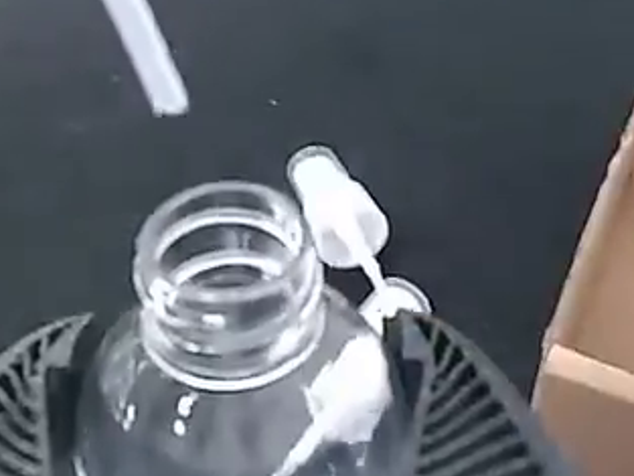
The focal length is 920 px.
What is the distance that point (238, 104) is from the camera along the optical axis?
13.05 inches

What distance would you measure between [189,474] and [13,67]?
0.272m

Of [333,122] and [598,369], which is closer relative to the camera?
[598,369]

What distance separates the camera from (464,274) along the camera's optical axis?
0.280m

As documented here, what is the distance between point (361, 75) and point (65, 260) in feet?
0.414

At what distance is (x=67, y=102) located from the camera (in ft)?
1.095

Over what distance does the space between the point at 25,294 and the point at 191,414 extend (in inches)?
7.30

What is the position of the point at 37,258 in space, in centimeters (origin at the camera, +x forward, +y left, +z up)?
(29.0, 8.9, -0.6)

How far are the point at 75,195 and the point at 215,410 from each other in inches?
8.21

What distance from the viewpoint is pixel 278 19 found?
0.360 metres

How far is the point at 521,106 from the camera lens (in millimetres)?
322

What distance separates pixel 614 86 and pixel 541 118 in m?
0.031

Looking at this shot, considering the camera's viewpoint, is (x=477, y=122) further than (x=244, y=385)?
Yes

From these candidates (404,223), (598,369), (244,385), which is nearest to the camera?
(244,385)

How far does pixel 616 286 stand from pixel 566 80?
85 millimetres

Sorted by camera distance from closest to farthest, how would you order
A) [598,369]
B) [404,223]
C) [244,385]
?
[244,385]
[598,369]
[404,223]

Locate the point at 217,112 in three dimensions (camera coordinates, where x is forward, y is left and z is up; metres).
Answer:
(0.330, 0.036, 0.045)

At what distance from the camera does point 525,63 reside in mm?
335

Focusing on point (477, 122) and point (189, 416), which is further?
point (477, 122)

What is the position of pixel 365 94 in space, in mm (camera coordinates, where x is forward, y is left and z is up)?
(331, -18, 52)

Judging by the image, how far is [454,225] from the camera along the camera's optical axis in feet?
0.955

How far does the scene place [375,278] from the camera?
0.896 ft

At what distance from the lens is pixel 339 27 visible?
1.164 ft
